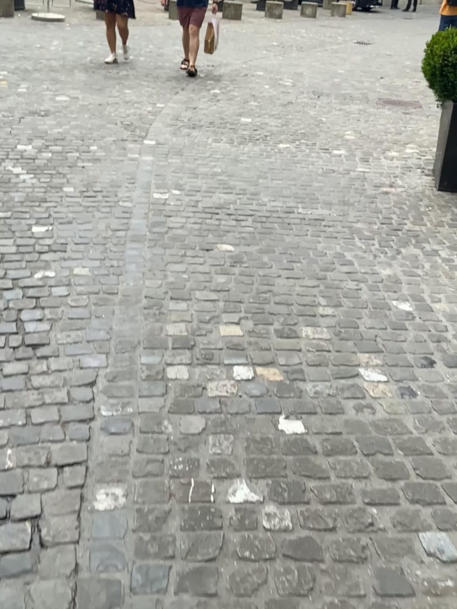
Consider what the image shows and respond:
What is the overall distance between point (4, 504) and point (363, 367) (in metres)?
1.33

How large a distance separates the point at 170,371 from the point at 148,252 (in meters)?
1.14

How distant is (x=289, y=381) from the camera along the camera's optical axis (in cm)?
257

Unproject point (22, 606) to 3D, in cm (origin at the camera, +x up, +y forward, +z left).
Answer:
(-63, 162, 43)

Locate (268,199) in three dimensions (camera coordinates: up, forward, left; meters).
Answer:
(0.64, 4.54, -0.24)

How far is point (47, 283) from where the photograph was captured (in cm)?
318

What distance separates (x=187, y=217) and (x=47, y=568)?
2640 millimetres

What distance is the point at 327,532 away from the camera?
1.88 meters

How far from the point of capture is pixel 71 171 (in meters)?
4.74

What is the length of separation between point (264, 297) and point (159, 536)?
153 centimetres

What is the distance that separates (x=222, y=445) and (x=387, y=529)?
20.9 inches

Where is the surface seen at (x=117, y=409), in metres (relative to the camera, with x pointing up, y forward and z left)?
(-0.33, 2.34, 0.34)

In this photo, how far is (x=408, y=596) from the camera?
1705mm

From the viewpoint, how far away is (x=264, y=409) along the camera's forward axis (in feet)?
7.84

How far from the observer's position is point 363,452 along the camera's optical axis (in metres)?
2.21

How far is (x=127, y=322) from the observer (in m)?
2.91

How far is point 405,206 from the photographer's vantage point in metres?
4.60

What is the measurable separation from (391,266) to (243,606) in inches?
91.0
